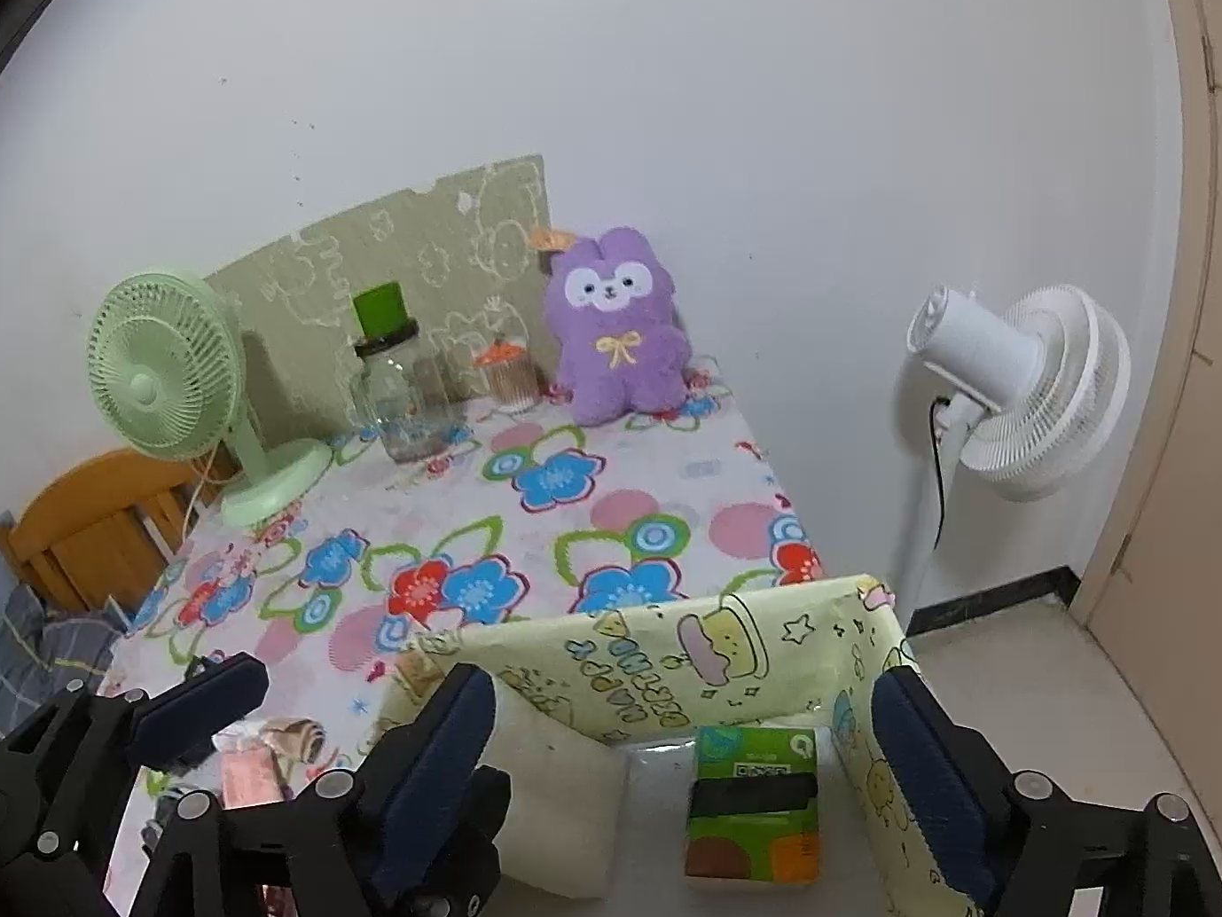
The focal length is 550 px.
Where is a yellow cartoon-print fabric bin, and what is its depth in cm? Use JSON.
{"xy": [652, 672], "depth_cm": 21.6}
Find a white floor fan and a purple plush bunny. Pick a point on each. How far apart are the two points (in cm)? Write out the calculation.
White floor fan: pixel (1015, 397), depth: about 53.9 cm
Purple plush bunny: pixel (621, 326), depth: about 50.6 cm
Offset across the image: about 45.0 cm
Depth offset = 53.9 - 50.6 = 3.3 cm
Total distance = sqrt(offset across the image^2 + depth offset^2) = sqrt(45.0^2 + 3.3^2) = 45.1 cm
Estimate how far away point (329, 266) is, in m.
0.504
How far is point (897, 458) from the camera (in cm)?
81.4
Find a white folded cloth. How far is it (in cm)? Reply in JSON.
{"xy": [563, 814], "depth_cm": 18.8}
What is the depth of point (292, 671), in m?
0.313
